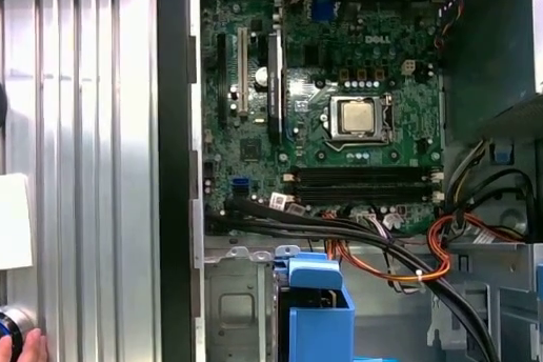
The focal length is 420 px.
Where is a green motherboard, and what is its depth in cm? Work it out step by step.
Pixel: (326, 99)
Endpoints: (320, 209), (323, 18)
Span in pixels = sqrt((323 - 320)^2 + (209 - 18)^2) = 191 px
Physical span ≈ 19.8 cm
Distance from the camera = focal length * physical span / span in pixels = 420 * 19.8 / 191 = 43.5 cm
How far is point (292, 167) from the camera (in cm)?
41.9
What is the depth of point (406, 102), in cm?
43.1
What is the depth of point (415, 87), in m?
0.431
